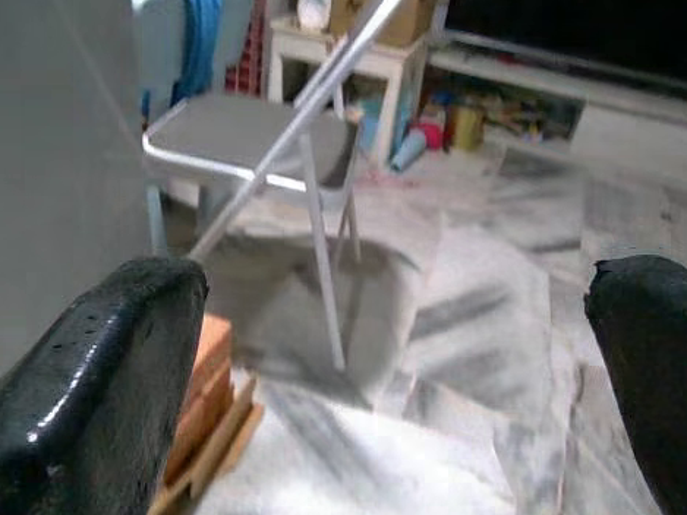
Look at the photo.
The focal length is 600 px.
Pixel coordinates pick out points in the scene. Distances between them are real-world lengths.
the point at (523, 485) distance from the point at (43, 360)	108 cm
the point at (633, 293) z-depth	8 cm
camera-to-point at (43, 360) distance	6 cm
the point at (371, 493) distance from viewpoint	97 cm
